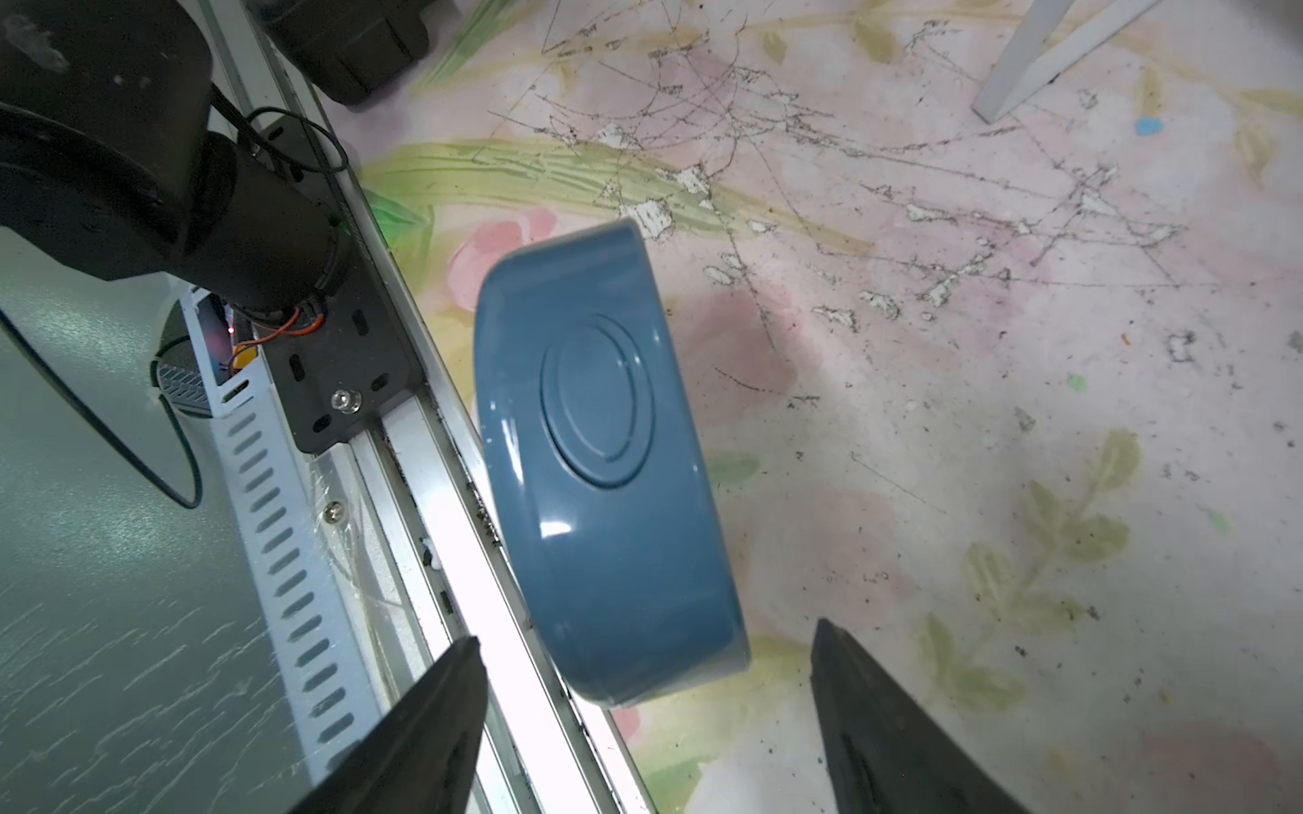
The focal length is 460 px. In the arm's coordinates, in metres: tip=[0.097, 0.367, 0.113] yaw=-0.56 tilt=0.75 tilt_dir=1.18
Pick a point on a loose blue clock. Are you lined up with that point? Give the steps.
Loose blue clock: at (600, 450)
Where the gripper would land if lowered straight down: (648, 658)
Error right in the picture: about -0.005 m
Error up in the picture: about 0.037 m
Picture right, in the arm's axes = (cos(yaw), sin(yaw)) = (cos(-0.56), sin(-0.56)) = (0.847, -0.531)
Picture up, in the arm's axes = (-sin(yaw), cos(yaw)) = (0.531, 0.847)
Move = error right * picture right + error up * picture up = -0.005 * (0.847, -0.531) + 0.037 * (0.531, 0.847) = (0.015, 0.034) m
Target = tip + move = (0.097, 0.367) + (0.015, 0.034) = (0.112, 0.401) m
Distance to move = sqrt(0.015^2 + 0.034^2) = 0.037 m
Lined up (within 0.02 m)? 0.037 >= 0.02, so no
